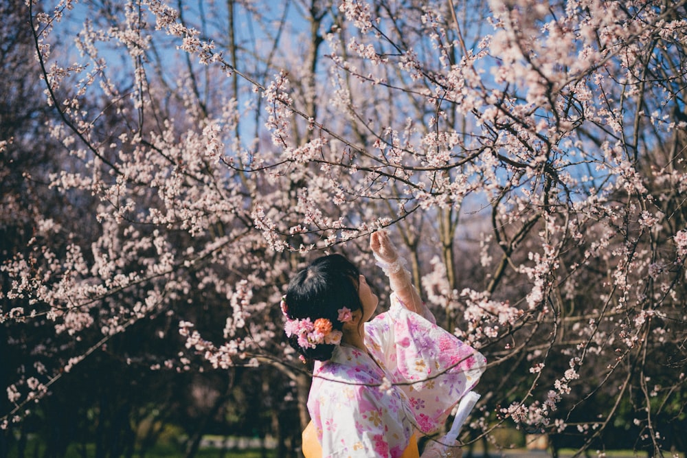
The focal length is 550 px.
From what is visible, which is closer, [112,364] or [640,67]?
[640,67]

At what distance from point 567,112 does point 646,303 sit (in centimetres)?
148

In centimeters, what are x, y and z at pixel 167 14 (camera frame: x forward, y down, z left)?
(308, -121, 99)

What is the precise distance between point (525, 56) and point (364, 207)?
5030 millimetres

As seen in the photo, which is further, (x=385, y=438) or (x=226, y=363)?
(x=226, y=363)

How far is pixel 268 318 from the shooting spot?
6.07 m

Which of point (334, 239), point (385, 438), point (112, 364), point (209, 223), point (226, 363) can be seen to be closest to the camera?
point (385, 438)

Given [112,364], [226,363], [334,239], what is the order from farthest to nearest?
[112,364], [226,363], [334,239]

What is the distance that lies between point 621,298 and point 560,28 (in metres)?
1.41

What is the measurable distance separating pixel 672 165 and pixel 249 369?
6.98 meters

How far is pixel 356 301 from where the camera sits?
2475 mm

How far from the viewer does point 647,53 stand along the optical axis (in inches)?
105

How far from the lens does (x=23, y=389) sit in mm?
6273

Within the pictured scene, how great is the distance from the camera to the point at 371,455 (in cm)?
211

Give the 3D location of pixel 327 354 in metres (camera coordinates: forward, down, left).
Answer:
(2.40, 0.55, 0.07)

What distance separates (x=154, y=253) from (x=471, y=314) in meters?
6.94

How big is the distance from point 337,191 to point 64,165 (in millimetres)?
8652

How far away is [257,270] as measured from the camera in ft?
20.3

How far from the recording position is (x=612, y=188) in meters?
3.43

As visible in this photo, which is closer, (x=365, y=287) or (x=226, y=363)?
(x=365, y=287)

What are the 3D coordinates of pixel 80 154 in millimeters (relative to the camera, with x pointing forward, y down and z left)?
(4938, -670, 2375)

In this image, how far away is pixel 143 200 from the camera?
9.52 m

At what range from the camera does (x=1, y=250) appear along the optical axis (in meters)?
5.64
